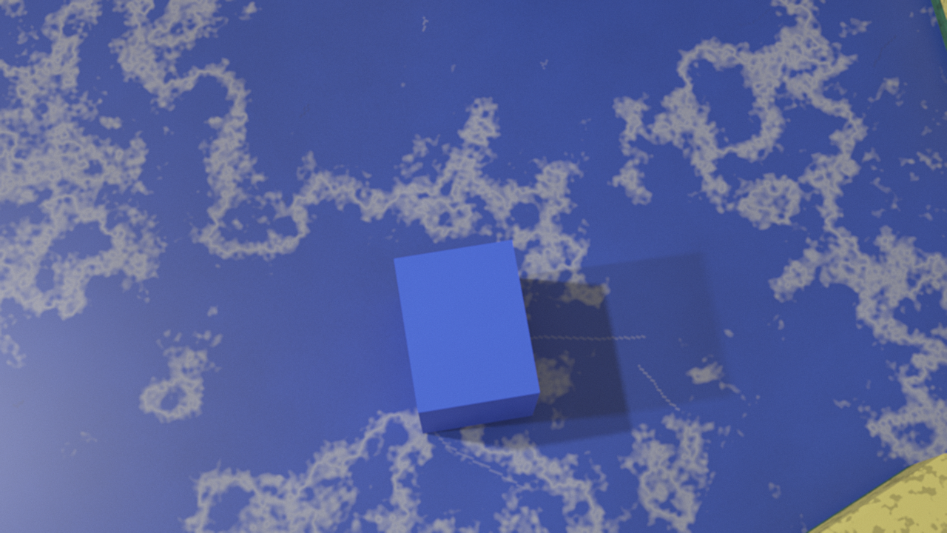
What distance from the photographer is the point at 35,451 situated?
16.26 inches

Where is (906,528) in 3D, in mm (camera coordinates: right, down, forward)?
(123, 74, 375)

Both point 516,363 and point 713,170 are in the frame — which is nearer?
point 516,363

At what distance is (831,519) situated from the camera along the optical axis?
1.305 feet

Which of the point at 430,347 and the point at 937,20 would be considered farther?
the point at 937,20

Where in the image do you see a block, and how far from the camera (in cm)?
(467, 336), 37.9 cm

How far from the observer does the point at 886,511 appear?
0.377 metres

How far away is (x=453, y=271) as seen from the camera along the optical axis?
1.259 feet

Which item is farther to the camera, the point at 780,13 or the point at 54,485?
the point at 780,13

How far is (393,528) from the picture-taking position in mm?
408

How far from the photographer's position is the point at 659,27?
0.452 m

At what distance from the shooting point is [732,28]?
1.482 ft

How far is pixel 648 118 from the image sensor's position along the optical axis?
443mm

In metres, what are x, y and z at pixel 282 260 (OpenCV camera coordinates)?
(-0.062, -0.002, 0.430)

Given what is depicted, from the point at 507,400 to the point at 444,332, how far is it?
2.7cm

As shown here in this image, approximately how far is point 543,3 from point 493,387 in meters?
0.149

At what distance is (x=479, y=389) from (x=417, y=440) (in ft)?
0.159

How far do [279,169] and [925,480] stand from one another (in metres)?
0.224
